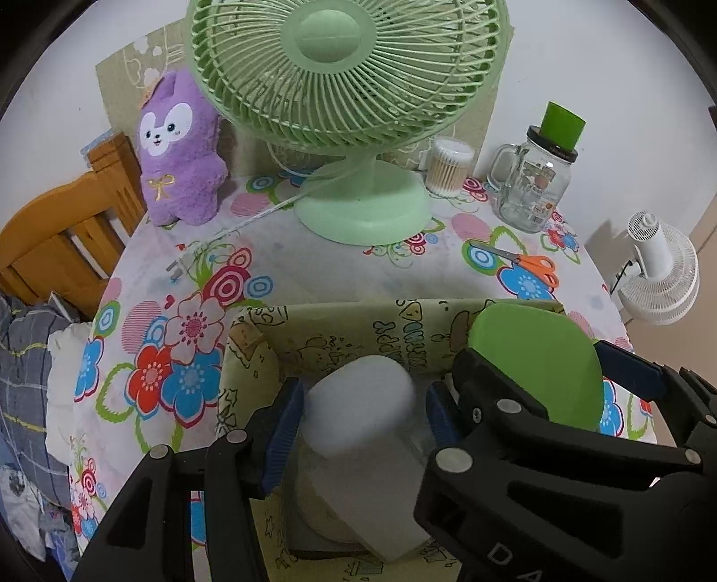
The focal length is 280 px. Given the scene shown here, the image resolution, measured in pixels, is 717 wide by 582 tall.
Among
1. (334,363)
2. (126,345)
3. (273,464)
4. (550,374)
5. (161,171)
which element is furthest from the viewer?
(161,171)

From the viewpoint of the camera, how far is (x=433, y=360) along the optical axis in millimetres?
179

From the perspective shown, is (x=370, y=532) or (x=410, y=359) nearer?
(x=370, y=532)

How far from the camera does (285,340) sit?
148mm

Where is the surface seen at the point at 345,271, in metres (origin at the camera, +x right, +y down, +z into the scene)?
(-0.017, -0.042, 0.273)

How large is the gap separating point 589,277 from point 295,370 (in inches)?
16.08

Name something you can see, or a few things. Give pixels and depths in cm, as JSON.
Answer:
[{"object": "white block", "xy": [359, 403], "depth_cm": 10.6}]

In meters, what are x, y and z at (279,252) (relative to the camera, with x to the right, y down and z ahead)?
(-0.089, -0.066, 0.284)

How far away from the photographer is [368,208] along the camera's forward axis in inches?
11.71

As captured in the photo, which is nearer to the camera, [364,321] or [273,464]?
[273,464]

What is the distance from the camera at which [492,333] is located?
0.373 feet

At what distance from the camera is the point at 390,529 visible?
108 millimetres

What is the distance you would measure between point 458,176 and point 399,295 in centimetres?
20.7

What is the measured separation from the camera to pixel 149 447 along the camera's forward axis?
166mm

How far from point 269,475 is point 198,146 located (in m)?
0.34

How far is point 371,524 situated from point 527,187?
14.90 inches

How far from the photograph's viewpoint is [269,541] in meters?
0.10

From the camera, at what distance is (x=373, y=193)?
0.31 meters
